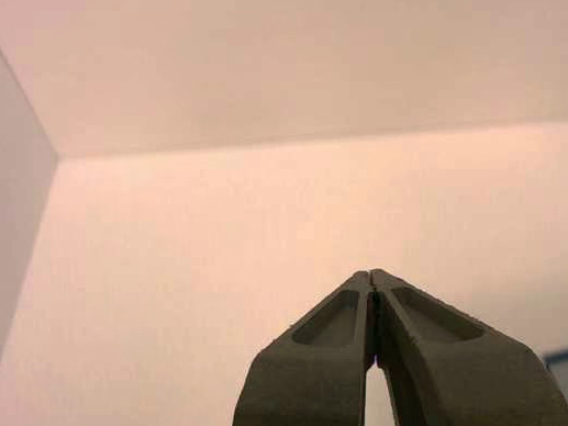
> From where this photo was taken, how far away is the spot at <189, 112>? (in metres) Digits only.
0.561
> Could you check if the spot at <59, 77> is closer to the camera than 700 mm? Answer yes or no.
Yes
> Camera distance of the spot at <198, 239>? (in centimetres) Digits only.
51.3
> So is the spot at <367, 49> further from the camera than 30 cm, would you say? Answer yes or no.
Yes
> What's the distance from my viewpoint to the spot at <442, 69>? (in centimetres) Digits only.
52.8
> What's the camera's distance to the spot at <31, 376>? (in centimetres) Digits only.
44.6
